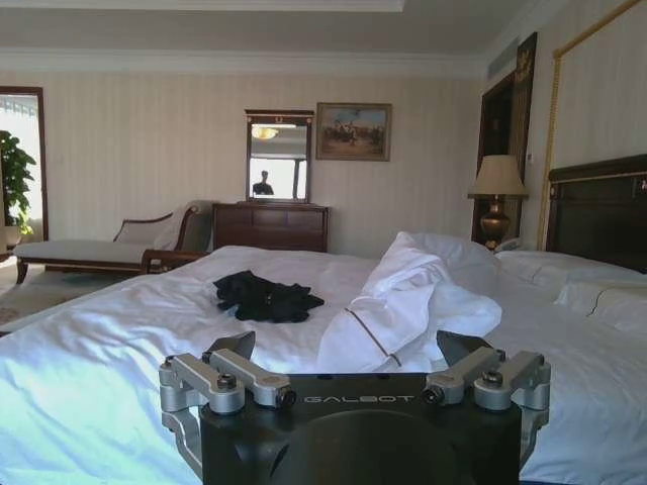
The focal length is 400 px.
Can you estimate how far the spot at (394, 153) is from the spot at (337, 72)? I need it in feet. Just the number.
3.4

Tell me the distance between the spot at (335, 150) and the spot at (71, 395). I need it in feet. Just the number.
12.4

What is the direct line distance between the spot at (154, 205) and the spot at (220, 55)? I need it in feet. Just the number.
5.8

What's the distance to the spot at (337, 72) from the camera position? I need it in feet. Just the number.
13.7

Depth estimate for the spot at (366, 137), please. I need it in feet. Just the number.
13.8

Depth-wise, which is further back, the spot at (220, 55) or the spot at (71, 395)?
spot at (220, 55)

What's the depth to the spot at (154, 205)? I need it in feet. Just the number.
14.4

